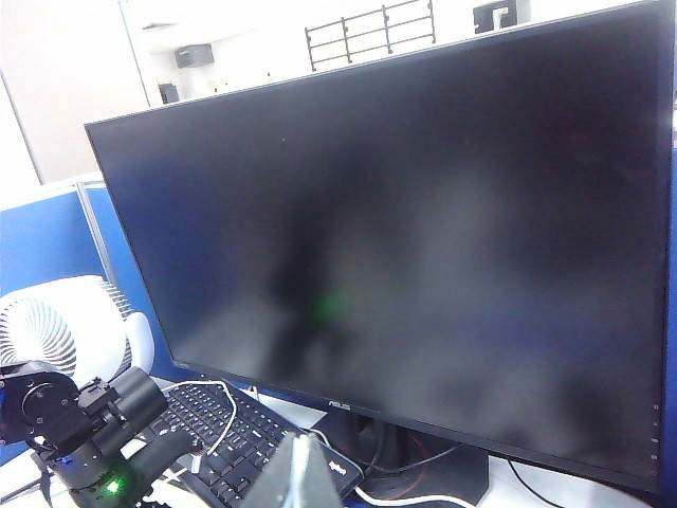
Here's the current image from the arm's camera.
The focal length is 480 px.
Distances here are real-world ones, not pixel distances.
Judging from the image, how far is the spot at pixel (x=458, y=76) from the spot at pixel (x=242, y=321)? Answer: approx. 328 mm
For this image, is the spot at pixel (x=446, y=361) less than 940 mm away from the camera? (Y/N) Answer: Y
I need to know which of the spot at pixel (x=242, y=321) and the spot at pixel (x=341, y=25) is farther from the camera. Answer: the spot at pixel (x=341, y=25)
Give me the depth of the spot at pixel (x=458, y=76). Answer: approx. 300 mm
Say the depth of the spot at pixel (x=139, y=53). Answer: approx. 1501 mm
Tell me the distance from the camera to the spot at pixel (x=630, y=406). Answer: approx. 332 mm
Find the distance between the spot at pixel (x=509, y=120) and the camera. Answer: approx. 296 mm
